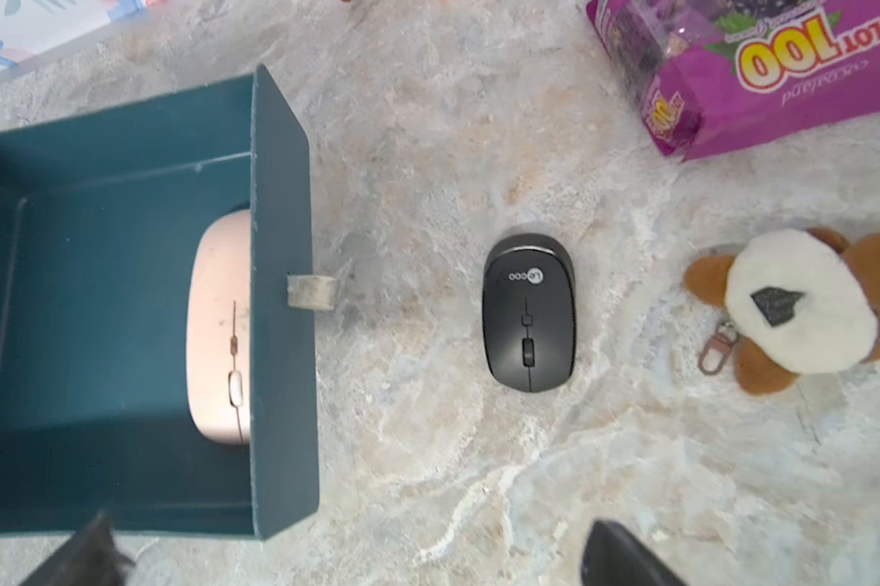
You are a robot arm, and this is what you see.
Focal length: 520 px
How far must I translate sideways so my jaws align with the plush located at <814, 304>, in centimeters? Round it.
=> right: 24 centimeters
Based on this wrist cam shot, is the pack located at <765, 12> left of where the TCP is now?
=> no
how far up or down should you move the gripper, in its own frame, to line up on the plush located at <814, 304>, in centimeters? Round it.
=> down: 6 centimeters
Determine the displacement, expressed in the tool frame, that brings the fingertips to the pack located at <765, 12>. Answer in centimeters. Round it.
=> right: 24 centimeters, up: 7 centimeters, forward: 27 centimeters
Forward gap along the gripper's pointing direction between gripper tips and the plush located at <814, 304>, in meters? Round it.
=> ~0.18 meters
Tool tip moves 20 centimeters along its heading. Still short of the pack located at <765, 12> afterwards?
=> yes
